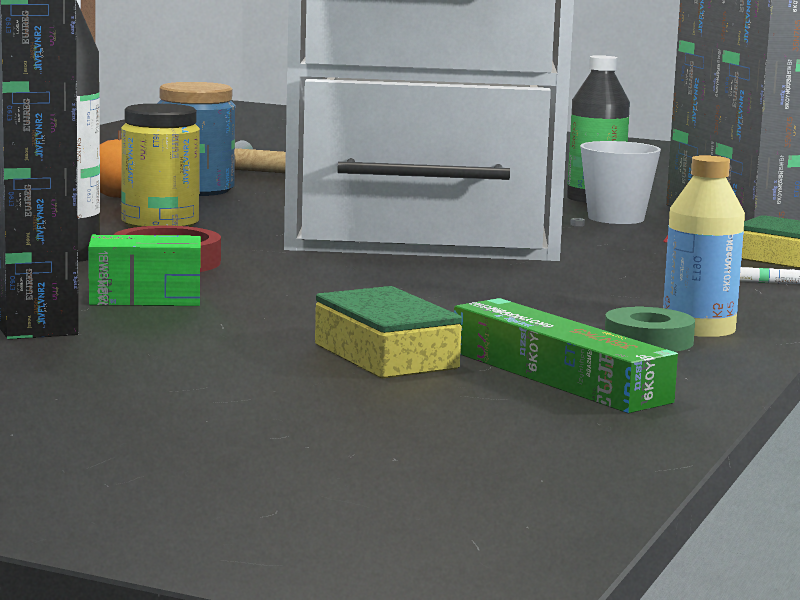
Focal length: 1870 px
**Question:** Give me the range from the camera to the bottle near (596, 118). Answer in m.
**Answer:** 2.03

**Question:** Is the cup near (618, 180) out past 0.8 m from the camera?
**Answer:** yes

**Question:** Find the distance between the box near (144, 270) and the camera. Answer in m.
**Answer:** 1.53

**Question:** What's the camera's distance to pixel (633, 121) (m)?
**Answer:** 5.61

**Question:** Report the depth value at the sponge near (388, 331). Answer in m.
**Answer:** 1.34

